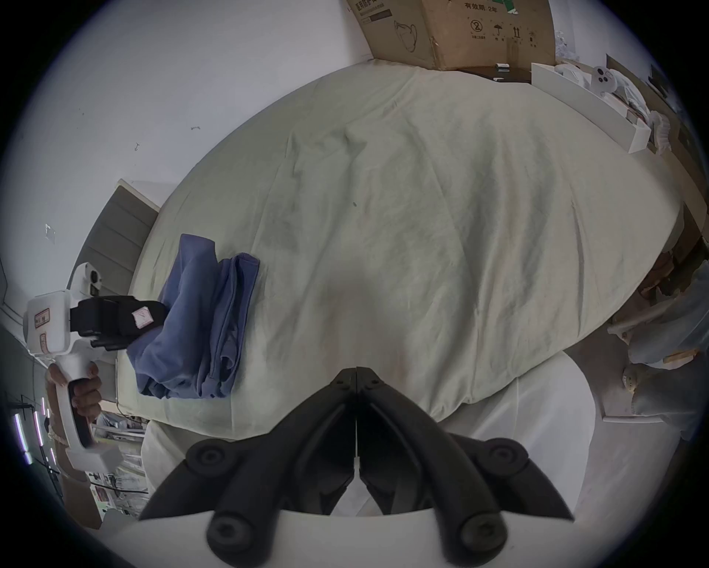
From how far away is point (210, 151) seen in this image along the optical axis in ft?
2.573

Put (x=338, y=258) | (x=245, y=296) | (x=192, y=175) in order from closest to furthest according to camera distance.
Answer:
(x=338, y=258)
(x=245, y=296)
(x=192, y=175)

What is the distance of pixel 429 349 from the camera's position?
0.130m

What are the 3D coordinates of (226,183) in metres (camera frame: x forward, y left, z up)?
(0.382, 0.288, 0.227)

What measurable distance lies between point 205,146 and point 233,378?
3.983 ft

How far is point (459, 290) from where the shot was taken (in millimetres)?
136

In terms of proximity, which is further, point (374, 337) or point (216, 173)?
point (216, 173)

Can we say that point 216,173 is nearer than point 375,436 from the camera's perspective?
No

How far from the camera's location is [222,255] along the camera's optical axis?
0.870 feet

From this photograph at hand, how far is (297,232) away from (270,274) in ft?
0.177

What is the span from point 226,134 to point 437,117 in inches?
42.55

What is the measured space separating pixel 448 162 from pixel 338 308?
0.186 metres

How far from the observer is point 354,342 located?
0.497ft

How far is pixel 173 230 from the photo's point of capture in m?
0.456

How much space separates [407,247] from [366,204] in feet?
0.220

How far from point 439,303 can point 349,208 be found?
5.05 inches

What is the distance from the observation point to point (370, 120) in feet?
0.878

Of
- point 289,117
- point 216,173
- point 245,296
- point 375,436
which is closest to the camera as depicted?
point 375,436

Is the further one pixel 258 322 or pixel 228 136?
pixel 228 136

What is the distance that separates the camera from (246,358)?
0.600 ft

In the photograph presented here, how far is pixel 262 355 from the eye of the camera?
7.00 inches

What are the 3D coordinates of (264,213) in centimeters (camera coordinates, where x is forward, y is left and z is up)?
(25.8, 12.1, 9.6)

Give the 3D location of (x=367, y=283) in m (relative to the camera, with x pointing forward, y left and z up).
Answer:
(0.165, -0.010, 0.001)
